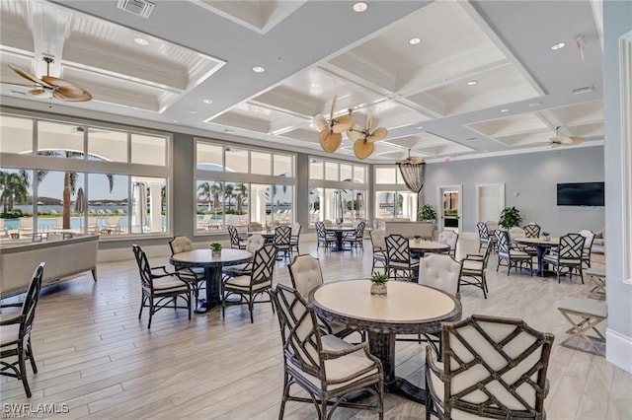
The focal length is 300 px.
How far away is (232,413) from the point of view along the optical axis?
2230mm

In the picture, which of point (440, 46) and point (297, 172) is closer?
point (440, 46)

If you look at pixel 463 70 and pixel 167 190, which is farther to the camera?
pixel 167 190

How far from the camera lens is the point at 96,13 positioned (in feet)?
11.8

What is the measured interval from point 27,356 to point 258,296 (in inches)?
114

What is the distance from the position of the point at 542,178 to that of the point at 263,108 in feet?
35.1

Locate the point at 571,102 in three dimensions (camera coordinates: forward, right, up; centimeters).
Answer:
(642, 540, 229)

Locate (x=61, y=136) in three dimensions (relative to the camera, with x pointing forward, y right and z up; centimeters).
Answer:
(753, -631, 183)

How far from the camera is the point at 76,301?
4.83 m

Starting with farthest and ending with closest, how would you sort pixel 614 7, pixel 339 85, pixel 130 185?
pixel 130 185, pixel 339 85, pixel 614 7

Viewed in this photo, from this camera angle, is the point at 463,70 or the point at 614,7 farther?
the point at 463,70

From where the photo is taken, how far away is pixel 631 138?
9.36ft

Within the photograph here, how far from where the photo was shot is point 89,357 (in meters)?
3.05

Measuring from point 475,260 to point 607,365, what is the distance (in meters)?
2.75

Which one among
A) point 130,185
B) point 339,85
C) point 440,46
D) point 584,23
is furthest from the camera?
point 130,185

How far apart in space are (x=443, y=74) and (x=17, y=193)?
9572 mm

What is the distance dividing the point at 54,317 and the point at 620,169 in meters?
6.84

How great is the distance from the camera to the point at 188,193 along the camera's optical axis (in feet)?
31.3

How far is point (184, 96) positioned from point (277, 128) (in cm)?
324

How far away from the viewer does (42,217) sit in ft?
24.2

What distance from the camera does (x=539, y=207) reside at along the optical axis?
11617mm

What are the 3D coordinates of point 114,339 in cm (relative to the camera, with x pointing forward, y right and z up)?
(345, -230, -148)

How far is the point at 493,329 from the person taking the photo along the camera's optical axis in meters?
1.45
